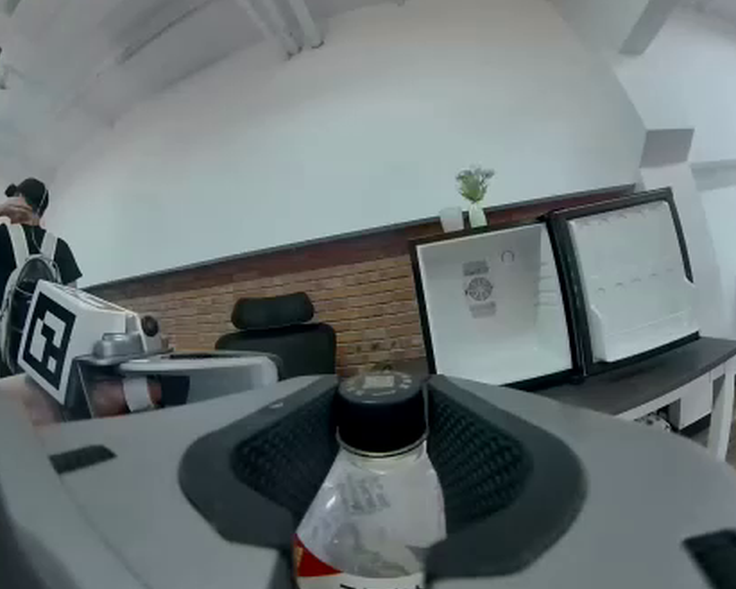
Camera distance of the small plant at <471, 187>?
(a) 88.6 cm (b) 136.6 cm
(a)
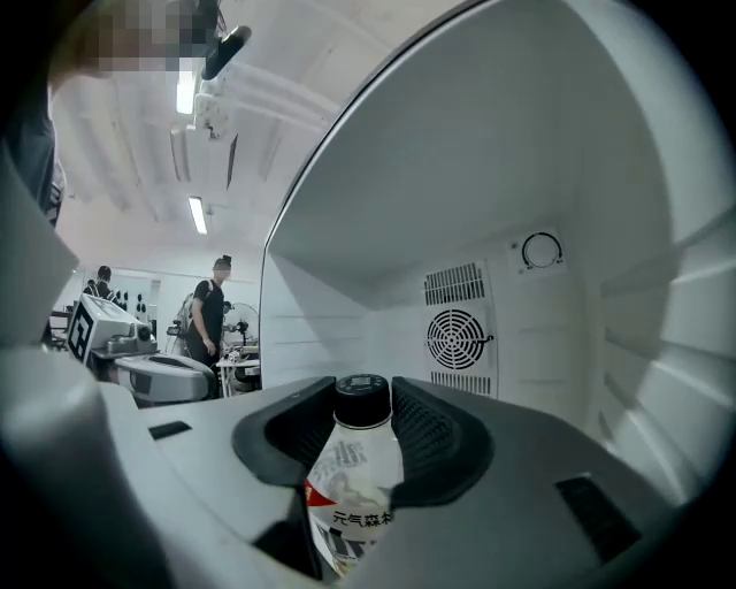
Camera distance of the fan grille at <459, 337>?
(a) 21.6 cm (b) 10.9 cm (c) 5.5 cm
(a)
